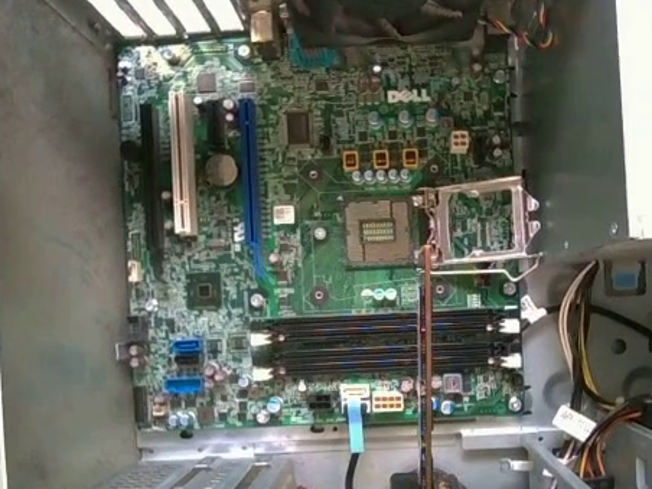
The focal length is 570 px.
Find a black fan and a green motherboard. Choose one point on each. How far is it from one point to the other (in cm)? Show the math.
Black fan: pixel (341, 3), depth ≈ 26.3 cm
Green motherboard: pixel (263, 299), depth ≈ 35.5 cm
Difference across the image ≈ 14.6 cm
Depth difference = 35.5 - 26.3 = 9.2 cm
Total distance = sqrt(difference across the image^2 + depth difference^2) = sqrt(14.6^2 + 9.2^2) = 17.3 cm
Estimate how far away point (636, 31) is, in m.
0.21
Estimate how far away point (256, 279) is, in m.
0.36
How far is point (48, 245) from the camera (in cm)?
28.2
